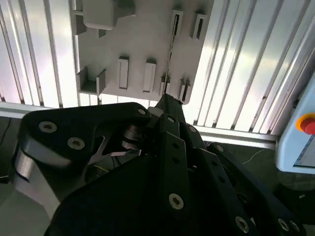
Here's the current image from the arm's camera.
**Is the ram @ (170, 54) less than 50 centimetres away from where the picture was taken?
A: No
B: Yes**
B: Yes

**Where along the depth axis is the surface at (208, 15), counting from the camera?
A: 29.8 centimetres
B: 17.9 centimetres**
A: 29.8 centimetres

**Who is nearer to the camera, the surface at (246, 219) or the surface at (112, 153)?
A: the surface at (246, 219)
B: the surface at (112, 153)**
A: the surface at (246, 219)

